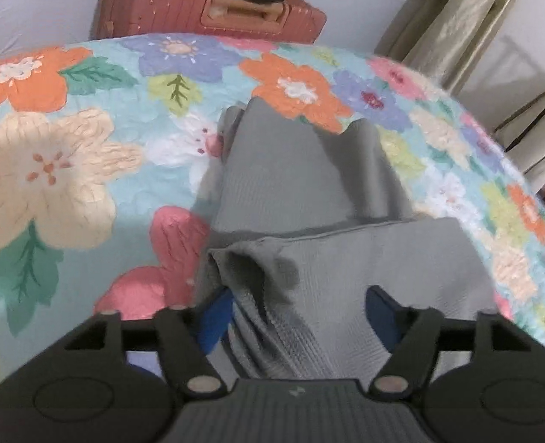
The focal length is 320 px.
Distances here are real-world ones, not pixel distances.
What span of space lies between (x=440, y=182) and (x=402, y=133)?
0.335 feet

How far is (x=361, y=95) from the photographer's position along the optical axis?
0.490 metres

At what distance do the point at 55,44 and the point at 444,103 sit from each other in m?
0.949

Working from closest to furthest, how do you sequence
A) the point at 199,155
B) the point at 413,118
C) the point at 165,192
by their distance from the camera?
the point at 165,192 < the point at 199,155 < the point at 413,118

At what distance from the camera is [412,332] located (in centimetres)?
7.8

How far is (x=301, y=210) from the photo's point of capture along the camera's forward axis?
26.0 cm

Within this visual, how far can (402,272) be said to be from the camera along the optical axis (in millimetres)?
233

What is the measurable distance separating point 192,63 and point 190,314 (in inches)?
13.45

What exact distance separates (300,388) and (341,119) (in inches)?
15.67

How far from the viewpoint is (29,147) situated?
21.3 cm

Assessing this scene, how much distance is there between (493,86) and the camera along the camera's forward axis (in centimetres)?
109.1

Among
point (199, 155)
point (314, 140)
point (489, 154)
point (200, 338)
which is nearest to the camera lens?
point (200, 338)

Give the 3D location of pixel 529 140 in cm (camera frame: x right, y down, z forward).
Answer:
(88.5, -28.4, 82.1)

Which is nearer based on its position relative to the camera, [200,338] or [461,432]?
[461,432]

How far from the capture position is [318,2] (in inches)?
33.52

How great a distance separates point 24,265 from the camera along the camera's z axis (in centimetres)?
16.6

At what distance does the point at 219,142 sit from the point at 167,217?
0.331 feet

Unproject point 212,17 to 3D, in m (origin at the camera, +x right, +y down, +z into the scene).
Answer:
(-0.104, -0.333, 0.443)

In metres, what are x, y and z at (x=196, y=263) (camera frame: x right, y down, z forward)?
(-0.053, 0.029, 0.218)

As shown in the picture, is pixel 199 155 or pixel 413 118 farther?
pixel 413 118

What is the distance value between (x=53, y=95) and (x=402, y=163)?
431mm

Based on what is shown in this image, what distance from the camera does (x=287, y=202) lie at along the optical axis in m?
0.257

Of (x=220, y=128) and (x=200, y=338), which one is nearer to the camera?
(x=200, y=338)
